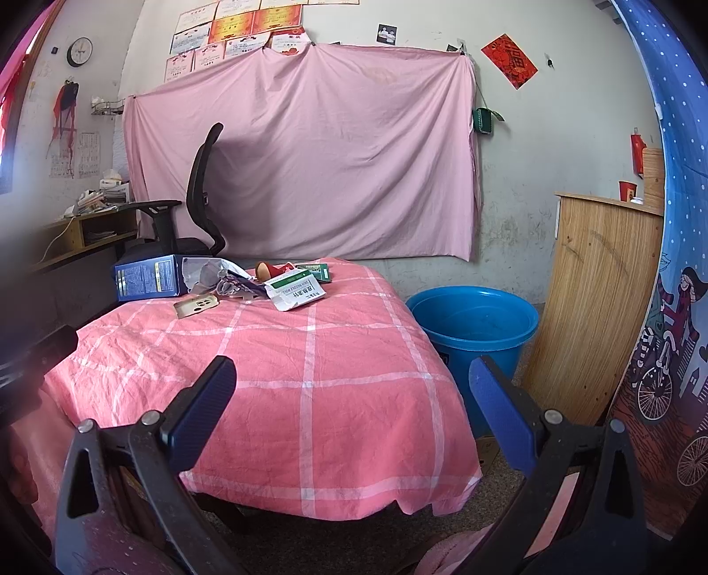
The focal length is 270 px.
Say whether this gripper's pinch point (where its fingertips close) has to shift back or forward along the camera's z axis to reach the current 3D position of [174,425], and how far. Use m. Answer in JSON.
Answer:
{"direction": "back", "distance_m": 0.070}

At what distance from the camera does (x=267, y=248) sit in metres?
1.267

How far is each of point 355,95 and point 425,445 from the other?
1.347 metres

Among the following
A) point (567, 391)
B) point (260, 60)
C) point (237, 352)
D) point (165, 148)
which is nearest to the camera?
point (237, 352)

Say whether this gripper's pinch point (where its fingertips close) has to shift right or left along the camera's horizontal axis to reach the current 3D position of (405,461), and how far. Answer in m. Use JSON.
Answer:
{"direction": "right", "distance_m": 0.036}

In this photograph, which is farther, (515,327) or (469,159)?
(469,159)

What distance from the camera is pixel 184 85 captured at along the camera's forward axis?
0.949 metres

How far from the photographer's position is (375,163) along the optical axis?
1.170 meters

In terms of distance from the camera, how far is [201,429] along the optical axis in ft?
0.233

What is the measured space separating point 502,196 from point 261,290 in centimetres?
139.5

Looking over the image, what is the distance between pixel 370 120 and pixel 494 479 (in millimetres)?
1444

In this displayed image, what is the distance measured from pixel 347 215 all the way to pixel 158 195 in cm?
101.8

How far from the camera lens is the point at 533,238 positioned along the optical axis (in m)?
1.346

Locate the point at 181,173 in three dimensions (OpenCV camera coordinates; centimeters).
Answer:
(-85.5, -55.3, 110.9)

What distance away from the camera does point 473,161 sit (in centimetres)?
112.4

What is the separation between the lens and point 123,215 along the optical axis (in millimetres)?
991

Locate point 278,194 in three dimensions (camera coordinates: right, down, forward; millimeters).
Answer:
(-332, -407, 1195)

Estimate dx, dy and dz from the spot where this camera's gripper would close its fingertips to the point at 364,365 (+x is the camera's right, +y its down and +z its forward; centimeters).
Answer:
(1.3, 4.0, 11.2)

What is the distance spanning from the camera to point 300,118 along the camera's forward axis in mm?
1093

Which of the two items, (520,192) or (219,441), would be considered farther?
(520,192)

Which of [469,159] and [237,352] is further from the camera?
[469,159]

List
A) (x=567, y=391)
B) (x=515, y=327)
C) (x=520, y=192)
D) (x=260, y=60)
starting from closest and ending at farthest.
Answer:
1. (x=515, y=327)
2. (x=567, y=391)
3. (x=260, y=60)
4. (x=520, y=192)

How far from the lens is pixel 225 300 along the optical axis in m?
0.401

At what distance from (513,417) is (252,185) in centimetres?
131.8

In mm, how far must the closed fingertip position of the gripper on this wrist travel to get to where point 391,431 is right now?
90

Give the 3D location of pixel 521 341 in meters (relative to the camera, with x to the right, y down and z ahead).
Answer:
(0.266, 0.092, 0.350)

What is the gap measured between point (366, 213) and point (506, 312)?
2.821ft
